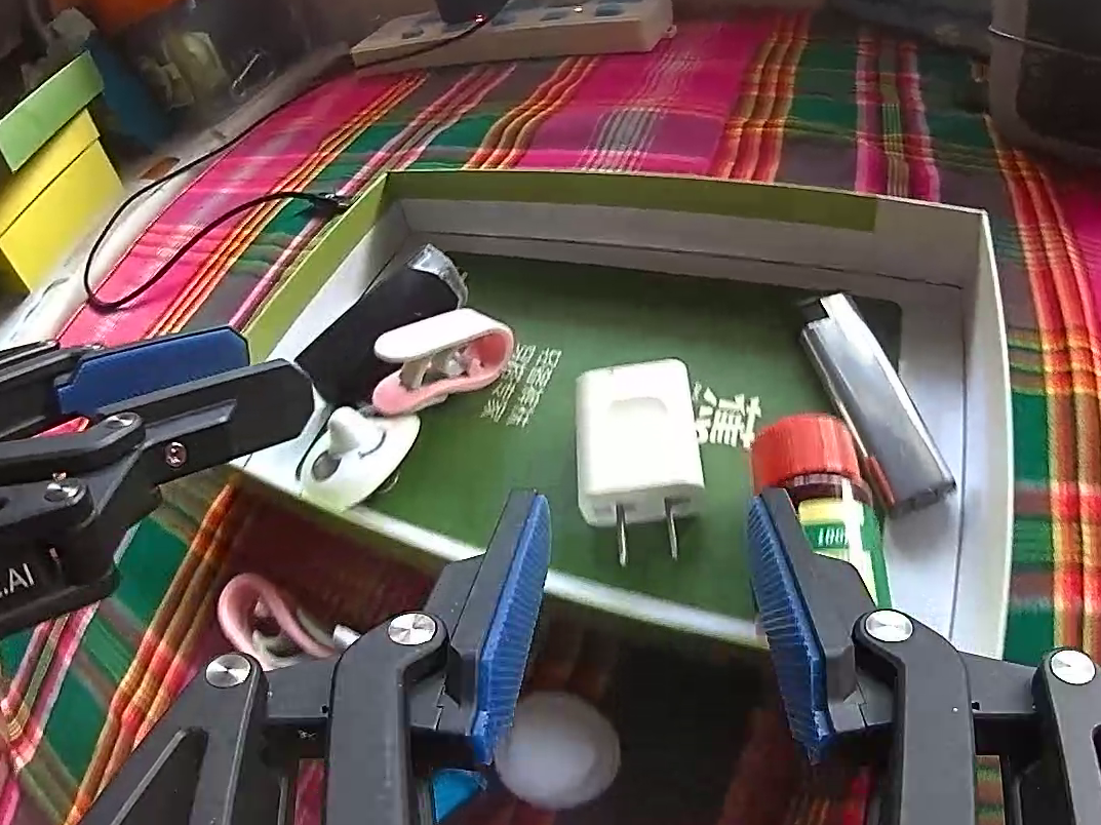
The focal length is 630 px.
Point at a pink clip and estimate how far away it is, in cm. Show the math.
Location: (449, 352)
Edge pixels: (386, 376), (513, 335)
Size in the image = √((513 - 386)² + (376 - 335)²) = 133 px
True size ≈ 4.5 cm
Depth = focal length × true size / size in the image = 630 × 4.5 / 133 = 21.3 cm
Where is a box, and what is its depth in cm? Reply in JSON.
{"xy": [723, 256], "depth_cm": 23.2}
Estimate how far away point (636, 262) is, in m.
0.242
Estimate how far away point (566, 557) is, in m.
0.166
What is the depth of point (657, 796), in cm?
12.2
